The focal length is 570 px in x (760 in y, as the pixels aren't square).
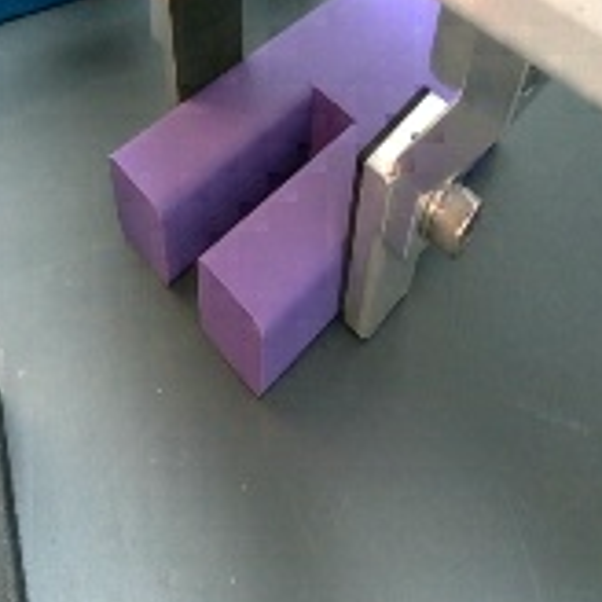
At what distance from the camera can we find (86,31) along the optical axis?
7.27 inches

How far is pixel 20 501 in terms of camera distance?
0.111 meters

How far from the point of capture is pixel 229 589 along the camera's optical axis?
0.107m

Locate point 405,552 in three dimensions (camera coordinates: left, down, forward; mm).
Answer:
(-21, 37, 114)

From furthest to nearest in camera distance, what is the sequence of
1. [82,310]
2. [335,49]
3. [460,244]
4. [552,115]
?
[552,115]
[335,49]
[82,310]
[460,244]

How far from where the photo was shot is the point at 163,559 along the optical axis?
10.8 cm

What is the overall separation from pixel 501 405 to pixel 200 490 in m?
0.069

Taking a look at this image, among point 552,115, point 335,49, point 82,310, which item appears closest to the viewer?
point 82,310

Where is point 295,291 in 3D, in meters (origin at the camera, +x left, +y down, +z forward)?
(0.001, -0.001, 0.122)

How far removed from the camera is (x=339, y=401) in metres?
0.129

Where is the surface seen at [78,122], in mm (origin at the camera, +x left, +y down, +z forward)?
(65, -39, 164)

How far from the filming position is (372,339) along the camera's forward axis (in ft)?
0.451

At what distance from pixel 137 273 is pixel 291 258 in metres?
0.041

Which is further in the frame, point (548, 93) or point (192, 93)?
point (548, 93)

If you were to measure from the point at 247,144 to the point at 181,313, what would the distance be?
0.118 ft

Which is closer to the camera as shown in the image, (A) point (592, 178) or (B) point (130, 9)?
(A) point (592, 178)

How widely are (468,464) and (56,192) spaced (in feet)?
0.379

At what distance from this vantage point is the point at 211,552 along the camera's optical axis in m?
0.110

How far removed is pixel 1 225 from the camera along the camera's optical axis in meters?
0.143

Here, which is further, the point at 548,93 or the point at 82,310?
the point at 548,93

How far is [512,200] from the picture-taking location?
0.164 metres

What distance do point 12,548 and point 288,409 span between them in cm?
5.9

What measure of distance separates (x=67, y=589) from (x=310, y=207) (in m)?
0.079
